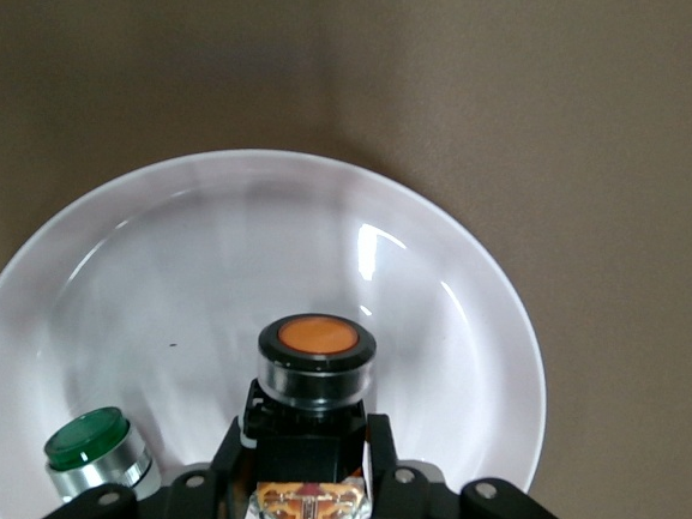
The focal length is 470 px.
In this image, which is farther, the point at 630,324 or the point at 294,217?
the point at 630,324

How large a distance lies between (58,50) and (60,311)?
0.077 m

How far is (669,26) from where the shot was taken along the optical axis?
5.59 inches

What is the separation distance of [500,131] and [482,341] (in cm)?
6.9

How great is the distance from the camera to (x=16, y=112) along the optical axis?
0.134 meters

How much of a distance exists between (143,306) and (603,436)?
17.8 cm

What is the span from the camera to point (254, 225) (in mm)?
145

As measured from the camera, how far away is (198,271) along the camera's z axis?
5.82 inches

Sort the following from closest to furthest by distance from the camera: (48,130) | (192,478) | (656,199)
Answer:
(192,478) < (48,130) < (656,199)

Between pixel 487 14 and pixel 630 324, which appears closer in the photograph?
pixel 487 14

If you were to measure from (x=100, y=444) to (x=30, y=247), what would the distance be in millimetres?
61

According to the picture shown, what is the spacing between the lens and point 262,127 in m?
0.141

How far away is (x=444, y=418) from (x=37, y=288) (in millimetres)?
140

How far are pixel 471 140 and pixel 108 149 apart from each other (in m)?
0.111

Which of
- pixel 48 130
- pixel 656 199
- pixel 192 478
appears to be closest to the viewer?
pixel 192 478

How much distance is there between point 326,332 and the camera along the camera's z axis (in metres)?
0.137

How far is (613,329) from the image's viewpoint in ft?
0.550

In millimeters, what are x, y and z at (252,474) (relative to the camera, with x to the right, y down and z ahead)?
(-29, 66, 141)

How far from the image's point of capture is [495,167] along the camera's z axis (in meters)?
0.149

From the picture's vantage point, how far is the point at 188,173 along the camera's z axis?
0.129m

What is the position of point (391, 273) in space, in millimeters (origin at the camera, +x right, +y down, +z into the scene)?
(15, 5, 151)

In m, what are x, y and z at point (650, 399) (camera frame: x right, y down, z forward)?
(0.117, 0.054, 0.177)
